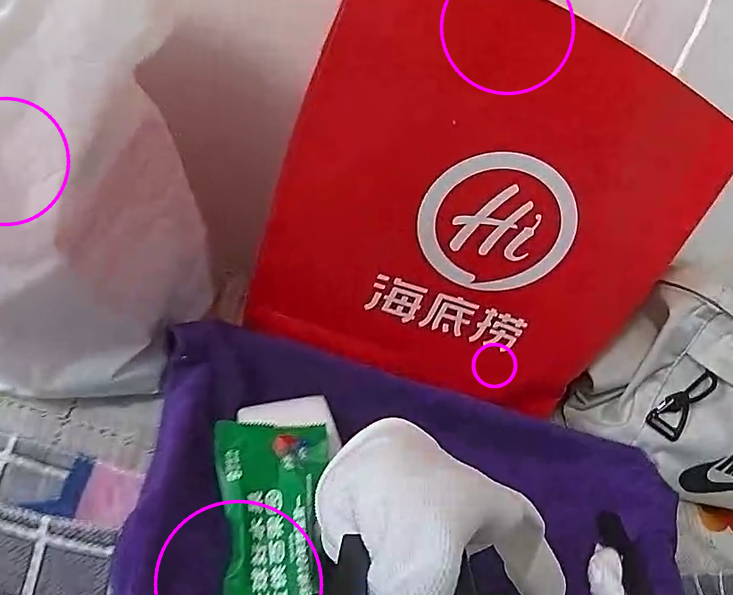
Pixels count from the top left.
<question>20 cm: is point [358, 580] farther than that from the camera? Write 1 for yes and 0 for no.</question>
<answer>0</answer>
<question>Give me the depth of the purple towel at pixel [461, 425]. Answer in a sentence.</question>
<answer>The depth is 35.0 cm.</answer>
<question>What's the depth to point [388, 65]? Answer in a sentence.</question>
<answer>Its depth is about 23.5 cm.</answer>
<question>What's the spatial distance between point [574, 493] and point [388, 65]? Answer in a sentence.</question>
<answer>They're about 31.0 cm apart.</answer>
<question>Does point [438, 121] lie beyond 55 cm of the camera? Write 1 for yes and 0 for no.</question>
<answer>0</answer>
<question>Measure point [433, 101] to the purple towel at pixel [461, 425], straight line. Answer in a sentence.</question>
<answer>My estimate is 20.8 cm.</answer>
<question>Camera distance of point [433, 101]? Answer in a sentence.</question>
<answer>That's 24.5 cm.</answer>
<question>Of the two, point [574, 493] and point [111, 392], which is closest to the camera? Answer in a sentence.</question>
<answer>That would be point [111, 392].</answer>
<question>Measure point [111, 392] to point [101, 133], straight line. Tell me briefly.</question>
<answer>Just about 15.7 cm.</answer>
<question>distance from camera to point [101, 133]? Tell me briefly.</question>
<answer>Approximately 18.3 cm.</answer>
